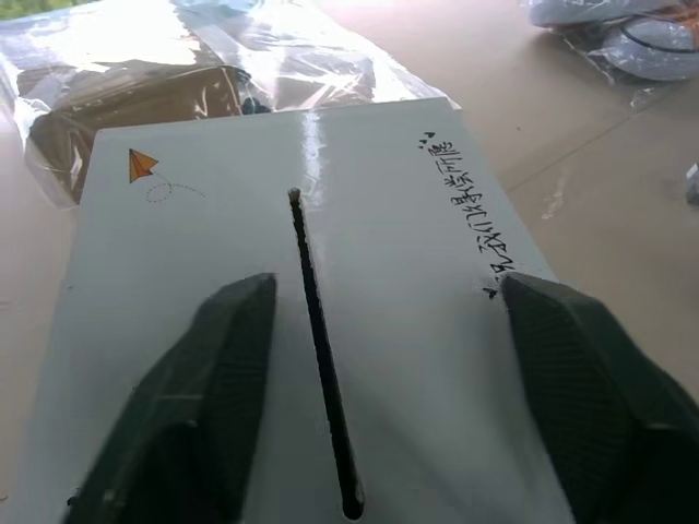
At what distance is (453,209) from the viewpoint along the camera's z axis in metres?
0.13

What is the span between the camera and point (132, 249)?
11.7 cm

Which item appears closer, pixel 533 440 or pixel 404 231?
pixel 533 440

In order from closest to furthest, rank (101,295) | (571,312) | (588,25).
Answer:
1. (571,312)
2. (101,295)
3. (588,25)

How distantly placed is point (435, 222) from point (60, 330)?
3.99 inches

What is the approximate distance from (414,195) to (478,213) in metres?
0.02

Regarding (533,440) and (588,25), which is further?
(588,25)

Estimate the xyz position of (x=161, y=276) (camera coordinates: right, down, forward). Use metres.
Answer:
(-0.050, 0.003, 0.112)

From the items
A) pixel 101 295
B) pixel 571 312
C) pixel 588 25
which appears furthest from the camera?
pixel 588 25

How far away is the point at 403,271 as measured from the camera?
114mm

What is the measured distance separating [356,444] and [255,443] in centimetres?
2.0

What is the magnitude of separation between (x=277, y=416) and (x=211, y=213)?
63mm

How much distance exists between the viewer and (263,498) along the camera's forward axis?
8.0 cm

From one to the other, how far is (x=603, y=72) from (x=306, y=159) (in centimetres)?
44.7

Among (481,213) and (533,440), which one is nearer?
(533,440)

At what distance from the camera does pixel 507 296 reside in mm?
105

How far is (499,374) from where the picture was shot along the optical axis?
97mm

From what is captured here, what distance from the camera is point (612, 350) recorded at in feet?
0.22

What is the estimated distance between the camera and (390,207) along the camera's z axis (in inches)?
5.03

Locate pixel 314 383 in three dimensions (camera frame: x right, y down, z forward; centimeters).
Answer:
(-0.8, 2.6, 9.4)

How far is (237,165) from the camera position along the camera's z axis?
0.14 metres

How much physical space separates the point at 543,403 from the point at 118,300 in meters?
0.10

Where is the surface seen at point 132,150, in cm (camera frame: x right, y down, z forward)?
(-7.2, -3.7, 13.9)
